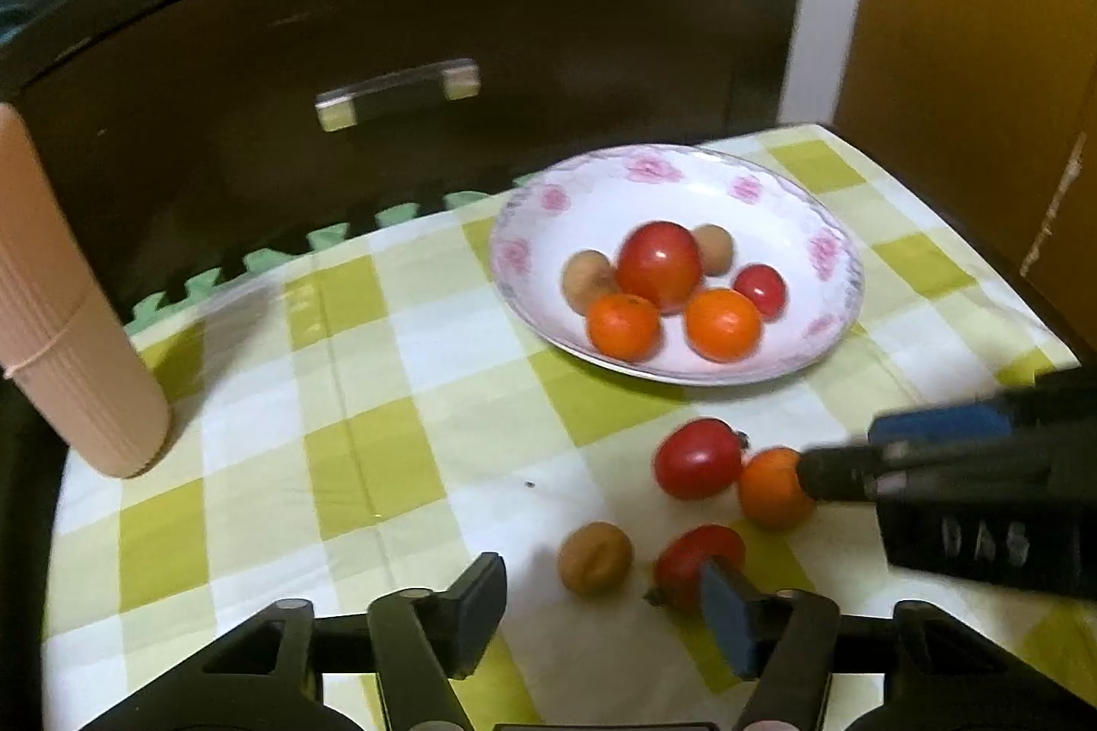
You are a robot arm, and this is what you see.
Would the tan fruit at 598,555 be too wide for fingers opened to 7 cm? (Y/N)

N

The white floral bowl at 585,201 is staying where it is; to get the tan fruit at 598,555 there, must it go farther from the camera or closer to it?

Farther

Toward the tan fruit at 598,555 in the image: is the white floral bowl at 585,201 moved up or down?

Down

